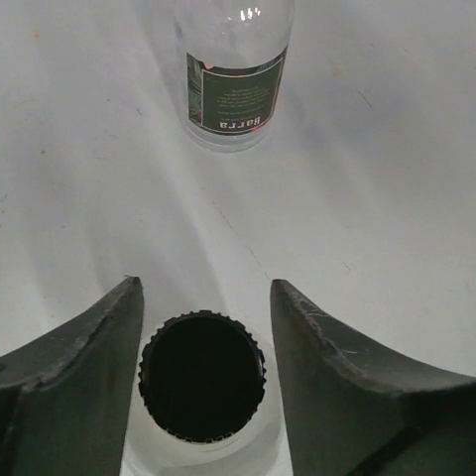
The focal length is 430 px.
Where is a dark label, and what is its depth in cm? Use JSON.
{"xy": [234, 74], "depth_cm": 32.6}
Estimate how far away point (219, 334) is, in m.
0.098
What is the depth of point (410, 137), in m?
0.433
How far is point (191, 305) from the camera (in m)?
0.357
